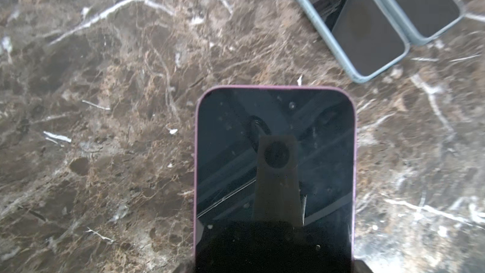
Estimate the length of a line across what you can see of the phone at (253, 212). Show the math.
Real span ≈ 7.1 cm
Edges: (195, 212), (353, 213)
Span in the image = √((353 − 195)² + (213 − 212)²) = 158 px
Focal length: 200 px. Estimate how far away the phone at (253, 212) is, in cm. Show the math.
Depth = focal length × real span ÷ span in the image = 200 × 7.1 ÷ 158 = 9.0 cm
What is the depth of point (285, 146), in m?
0.092
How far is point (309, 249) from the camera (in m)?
0.091
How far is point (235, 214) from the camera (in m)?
0.092
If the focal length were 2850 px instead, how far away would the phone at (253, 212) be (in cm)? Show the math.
Depth = focal length × real span ÷ span in the image = 2850 × 7.1 ÷ 158 = 128.1 cm
